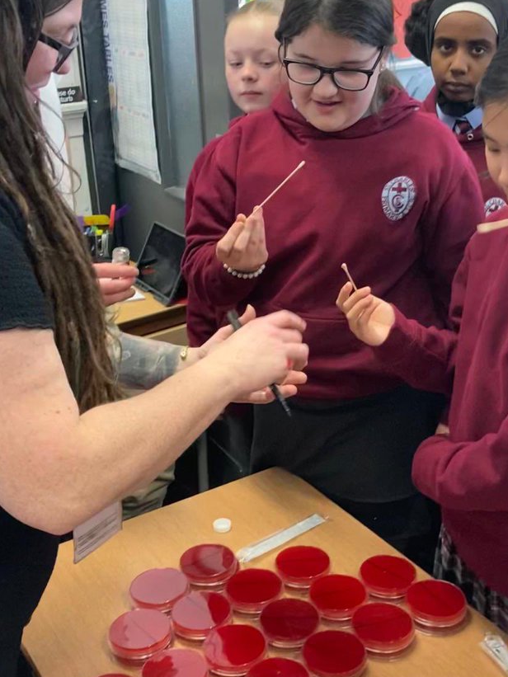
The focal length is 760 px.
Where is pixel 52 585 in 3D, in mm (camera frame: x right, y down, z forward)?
(-321, 394, 1229)

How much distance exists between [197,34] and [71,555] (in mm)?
1429

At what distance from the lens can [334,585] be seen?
1.17 meters

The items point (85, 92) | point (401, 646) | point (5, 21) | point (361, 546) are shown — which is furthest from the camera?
point (85, 92)

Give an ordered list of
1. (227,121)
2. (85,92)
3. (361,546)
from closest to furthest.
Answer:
(361,546), (227,121), (85,92)

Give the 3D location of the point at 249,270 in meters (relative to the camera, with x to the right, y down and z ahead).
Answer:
(-0.01, -0.13, 1.43)

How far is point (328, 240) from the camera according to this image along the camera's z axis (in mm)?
1435

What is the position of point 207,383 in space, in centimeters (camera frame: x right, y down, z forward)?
(-5, 5, 80)

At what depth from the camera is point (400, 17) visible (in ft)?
9.23

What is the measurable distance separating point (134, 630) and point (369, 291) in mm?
655

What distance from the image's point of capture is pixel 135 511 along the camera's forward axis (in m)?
2.33

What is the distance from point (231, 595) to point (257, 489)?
0.32 m

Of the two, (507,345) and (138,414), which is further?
(507,345)

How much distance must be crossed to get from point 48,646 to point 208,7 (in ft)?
5.25

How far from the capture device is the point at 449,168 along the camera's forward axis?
1477mm

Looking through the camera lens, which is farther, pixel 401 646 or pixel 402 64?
pixel 402 64

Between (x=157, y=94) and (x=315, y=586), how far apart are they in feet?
5.66

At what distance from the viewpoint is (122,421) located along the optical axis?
73 cm

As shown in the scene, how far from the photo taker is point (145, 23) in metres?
2.33

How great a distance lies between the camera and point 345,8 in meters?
1.31

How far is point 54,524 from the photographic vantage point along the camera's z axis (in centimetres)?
69

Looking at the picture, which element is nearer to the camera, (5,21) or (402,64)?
(5,21)

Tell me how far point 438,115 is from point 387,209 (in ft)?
1.90
